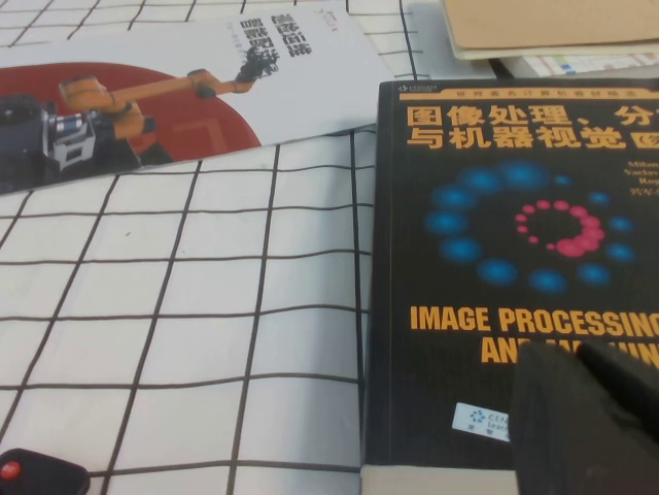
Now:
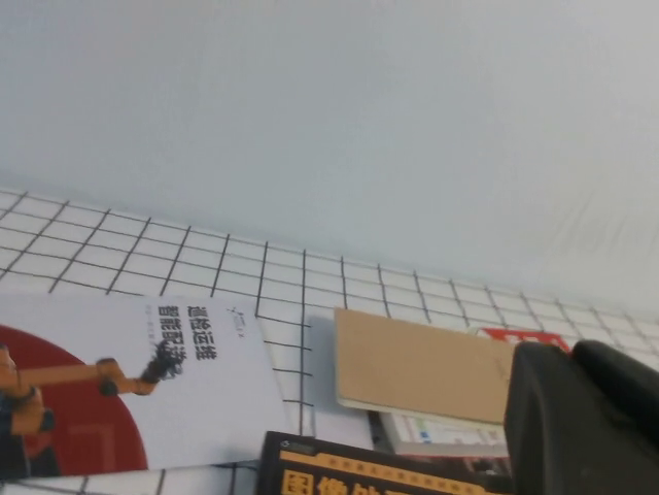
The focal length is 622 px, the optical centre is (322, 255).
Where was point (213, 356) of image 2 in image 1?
[308, 51]
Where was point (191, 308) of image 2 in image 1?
[274, 17]
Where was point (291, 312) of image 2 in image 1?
[388, 5]
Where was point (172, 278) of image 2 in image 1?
[249, 2]
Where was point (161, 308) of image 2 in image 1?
[242, 22]
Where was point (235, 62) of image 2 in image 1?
out of view
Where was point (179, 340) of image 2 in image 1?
[269, 44]
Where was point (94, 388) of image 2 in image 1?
[190, 94]
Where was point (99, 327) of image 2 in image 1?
[183, 47]
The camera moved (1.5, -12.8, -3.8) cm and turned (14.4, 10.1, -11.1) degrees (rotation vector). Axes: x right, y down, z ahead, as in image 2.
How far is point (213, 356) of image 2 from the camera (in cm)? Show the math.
Match in image 1: (308, 51)
Lens distortion: small
With the camera's turn undone = (308, 51) rotated by (-14.4, -10.1, 11.1) degrees = (224, 203)
Parallax in y = 203 - 356 = -153 px
Pixels from centre = 203 - 255 = -52 px
Depth = (focal length · move down - pixels from centre · move ahead) / parallax = (622 · (-12.8) - (-52) · (-3.8)) / (-153) = (-7961.6 - 197.6) / (-153) = -8159.2 / (-153) = 53.3 cm
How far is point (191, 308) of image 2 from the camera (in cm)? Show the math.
Match in image 1: (274, 17)
Lens distortion: small
With the camera's turn undone = (274, 17) rotated by (-14.4, -10.1, 11.1) degrees = (199, 165)
Parallax in y = 165 - 308 = -143 px
Pixels from centre = 165 - 255 = -90 px
Depth = (focal length · move down - pixels from centre · move ahead) / parallax = (622 · (-12.8) - (-90) · (-3.8)) / (-143) = (-7961.6 - 342) / (-143) = -8303.6 / (-143) = 58.1 cm
